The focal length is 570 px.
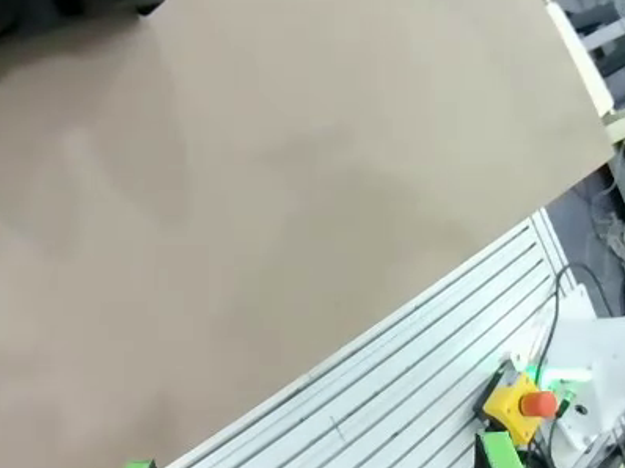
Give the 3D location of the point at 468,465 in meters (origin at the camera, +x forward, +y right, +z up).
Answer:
(0.728, 0.220, -0.320)

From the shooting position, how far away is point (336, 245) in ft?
1.743

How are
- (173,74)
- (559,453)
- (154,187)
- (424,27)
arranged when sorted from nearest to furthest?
1. (154,187)
2. (173,74)
3. (424,27)
4. (559,453)

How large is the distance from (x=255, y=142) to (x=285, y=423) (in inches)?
12.27

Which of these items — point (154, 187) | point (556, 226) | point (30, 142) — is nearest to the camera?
point (30, 142)

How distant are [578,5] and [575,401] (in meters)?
2.754

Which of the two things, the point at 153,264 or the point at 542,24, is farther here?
the point at 542,24

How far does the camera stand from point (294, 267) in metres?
0.503

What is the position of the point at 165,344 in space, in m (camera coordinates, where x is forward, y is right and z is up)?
(0.430, -0.116, -0.085)

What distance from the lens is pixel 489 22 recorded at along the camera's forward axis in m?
0.742

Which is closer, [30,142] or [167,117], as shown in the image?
[30,142]

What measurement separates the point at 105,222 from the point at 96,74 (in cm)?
13.0

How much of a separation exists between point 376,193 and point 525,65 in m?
0.375

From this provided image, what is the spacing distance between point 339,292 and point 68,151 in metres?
0.270

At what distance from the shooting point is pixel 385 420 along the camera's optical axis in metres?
0.676

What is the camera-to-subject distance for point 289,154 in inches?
20.75

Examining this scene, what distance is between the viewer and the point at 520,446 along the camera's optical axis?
2.338 feet

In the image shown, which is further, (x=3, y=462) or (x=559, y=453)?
(x=559, y=453)

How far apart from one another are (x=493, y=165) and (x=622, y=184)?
6.746ft

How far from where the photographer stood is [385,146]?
0.589 m

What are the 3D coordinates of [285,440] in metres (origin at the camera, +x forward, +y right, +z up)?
(0.606, -0.031, -0.230)

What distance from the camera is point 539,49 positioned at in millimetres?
795

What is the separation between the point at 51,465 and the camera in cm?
36.4
